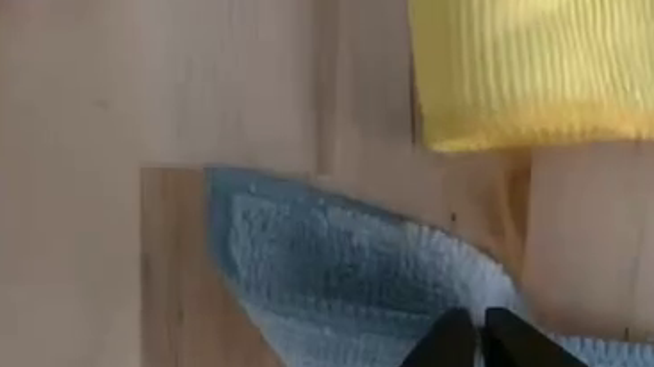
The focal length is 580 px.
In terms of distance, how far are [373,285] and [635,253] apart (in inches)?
2.30

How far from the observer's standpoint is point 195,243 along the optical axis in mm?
136

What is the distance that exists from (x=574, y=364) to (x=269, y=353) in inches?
3.06

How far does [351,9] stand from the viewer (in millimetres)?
129

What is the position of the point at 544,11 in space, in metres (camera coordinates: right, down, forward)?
(0.041, -0.032, 0.106)

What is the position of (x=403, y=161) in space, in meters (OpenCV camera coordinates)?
(0.017, -0.005, 0.127)

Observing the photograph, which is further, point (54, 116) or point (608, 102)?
point (54, 116)

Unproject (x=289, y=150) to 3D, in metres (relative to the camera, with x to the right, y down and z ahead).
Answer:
(-0.008, -0.007, 0.132)

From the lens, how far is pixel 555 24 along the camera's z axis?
10.6 cm

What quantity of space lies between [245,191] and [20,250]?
0.055 meters

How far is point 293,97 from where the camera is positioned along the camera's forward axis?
0.132 metres

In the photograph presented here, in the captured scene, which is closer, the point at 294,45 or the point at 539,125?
the point at 539,125

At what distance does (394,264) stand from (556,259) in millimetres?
36

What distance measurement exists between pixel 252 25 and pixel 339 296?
62 millimetres

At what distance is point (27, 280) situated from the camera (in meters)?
0.144

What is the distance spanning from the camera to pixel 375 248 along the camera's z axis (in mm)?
123

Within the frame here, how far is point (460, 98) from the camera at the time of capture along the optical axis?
108 millimetres

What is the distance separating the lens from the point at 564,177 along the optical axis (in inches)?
4.74

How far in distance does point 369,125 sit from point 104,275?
0.070 meters

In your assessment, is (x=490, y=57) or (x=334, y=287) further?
(x=334, y=287)

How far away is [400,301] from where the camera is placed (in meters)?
0.123
